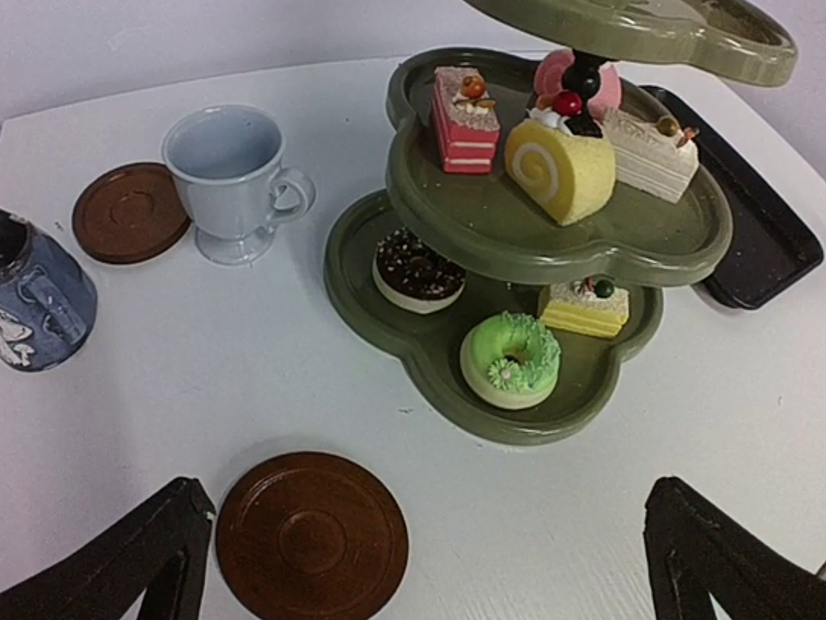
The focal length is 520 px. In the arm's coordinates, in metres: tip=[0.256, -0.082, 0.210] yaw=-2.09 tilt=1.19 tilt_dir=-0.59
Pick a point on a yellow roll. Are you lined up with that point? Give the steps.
Yellow roll: at (568, 172)
Going straight down, the gripper lands at: (359, 589)
Offset right in the image: about 0.079 m
Offset up in the image: about 0.173 m
Image right, in the arm's axes = (cos(yaw), sin(yaw)) = (cos(-2.09), sin(-2.09)) = (-0.496, -0.868)
Image up, in the arm's axes = (-sin(yaw), cos(yaw)) = (0.868, -0.496)
Move = offset right * image right + offset up * image up = 0.079 * (-0.496, -0.868) + 0.173 * (0.868, -0.496) = (0.111, -0.154) m
Goal = tip + move = (0.256, -0.082) + (0.111, -0.154) = (0.367, -0.236) m
Distance to move = sqrt(0.111^2 + (-0.154)^2) = 0.190 m
Lined up (within 0.02 m)? 0.190 >= 0.02, so no
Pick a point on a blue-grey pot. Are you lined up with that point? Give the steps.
Blue-grey pot: at (35, 298)
Going straight down, the gripper lands at: (359, 589)
Offset right in the image: about -0.219 m
Offset up in the image: about 0.123 m
Image right, in the arm's axes = (cos(yaw), sin(yaw)) = (cos(-2.09), sin(-2.09)) = (-0.496, -0.868)
Image up, in the arm's axes = (-sin(yaw), cos(yaw)) = (0.868, -0.496)
Move = offset right * image right + offset up * image up = -0.219 * (-0.496, -0.868) + 0.123 * (0.868, -0.496) = (0.215, 0.129) m
Goal = tip + move = (0.256, -0.082) + (0.215, 0.129) = (0.471, 0.047) m
Distance to move = sqrt(0.215^2 + 0.129^2) = 0.251 m
Lined up (within 0.02 m)? 0.251 >= 0.02, so no
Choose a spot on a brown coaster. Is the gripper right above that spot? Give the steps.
Brown coaster: at (129, 215)
Going straight down, the gripper lands at: (359, 589)
Offset right in the image: about -0.217 m
Offset up in the image: about 0.254 m
Image right, in the arm's axes = (cos(yaw), sin(yaw)) = (cos(-2.09), sin(-2.09)) = (-0.496, -0.868)
Image up, in the arm's axes = (-sin(yaw), cos(yaw)) = (0.868, -0.496)
Move = offset right * image right + offset up * image up = -0.217 * (-0.496, -0.868) + 0.254 * (0.868, -0.496) = (0.328, 0.062) m
Goal = tip + move = (0.256, -0.082) + (0.328, 0.062) = (0.584, -0.020) m
Distance to move = sqrt(0.328^2 + 0.062^2) = 0.334 m
Lined up (within 0.02 m)? 0.334 >= 0.02, so no
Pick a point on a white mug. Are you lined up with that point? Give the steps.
White mug: at (220, 151)
Going straight down, the gripper lands at: (359, 589)
Offset right in the image: about -0.132 m
Offset up in the image: about 0.270 m
Image right, in the arm's axes = (cos(yaw), sin(yaw)) = (cos(-2.09), sin(-2.09)) = (-0.496, -0.868)
Image up, in the arm's axes = (-sin(yaw), cos(yaw)) = (0.868, -0.496)
Move = offset right * image right + offset up * image up = -0.132 * (-0.496, -0.868) + 0.270 * (0.868, -0.496) = (0.300, -0.019) m
Goal = tip + move = (0.256, -0.082) + (0.300, -0.019) = (0.556, -0.101) m
Distance to move = sqrt(0.300^2 + (-0.019)^2) = 0.301 m
Lined up (within 0.02 m)? 0.301 >= 0.02, so no
